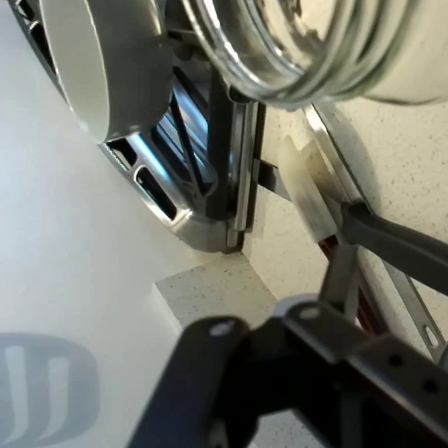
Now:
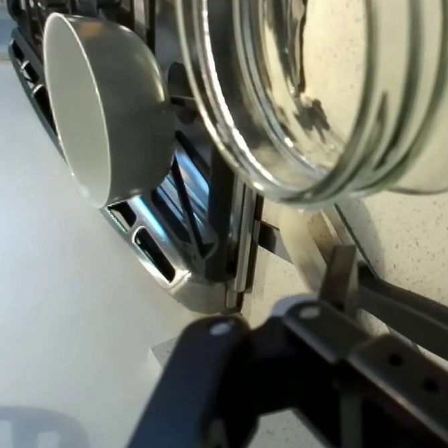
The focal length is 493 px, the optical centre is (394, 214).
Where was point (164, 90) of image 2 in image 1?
[161, 23]
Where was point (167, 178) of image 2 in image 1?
[166, 117]
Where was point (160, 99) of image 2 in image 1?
[157, 32]
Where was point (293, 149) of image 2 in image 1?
[281, 57]
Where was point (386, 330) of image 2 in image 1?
[381, 265]
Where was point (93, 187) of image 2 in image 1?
[92, 123]
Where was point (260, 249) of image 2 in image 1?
[259, 188]
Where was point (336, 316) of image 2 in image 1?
on the gripper
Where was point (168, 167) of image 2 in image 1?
[167, 104]
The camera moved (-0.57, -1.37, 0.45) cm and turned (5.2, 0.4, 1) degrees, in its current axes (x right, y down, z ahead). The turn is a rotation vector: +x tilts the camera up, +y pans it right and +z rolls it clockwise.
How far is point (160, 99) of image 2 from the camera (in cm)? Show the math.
Match in image 1: (157, 32)
Lens distortion: small
Without the rotation = (157, 32) rotated by (-5.2, -0.4, -1) degrees = (157, 85)
Shift in y = 85 - 99 = -14 px
Pixels from centre = 85 - 214 = -129 px
Depth = (focal length * move down - pixels from centre * move ahead) / shift = (493 * (-1.37) - (-129) * 0.45) / (-14) = (-675.41 - (-58.05)) / (-14) = -617.36 / (-14) = 44.1 cm
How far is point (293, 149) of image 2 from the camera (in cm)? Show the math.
Match in image 1: (281, 57)
Lens distortion: small
Without the rotation = (281, 57) rotated by (-5.2, -0.4, -1) degrees = (278, 107)
Shift in y = 107 - 149 = -42 px
Pixels from centre = 107 - 214 = -107 px
Depth = (focal length * move down - pixels from centre * move ahead) / shift = (493 * (-1.37) - (-107) * 0.45) / (-42) = (-675.41 - (-48.15)) / (-42) = -627.26 / (-42) = 14.9 cm
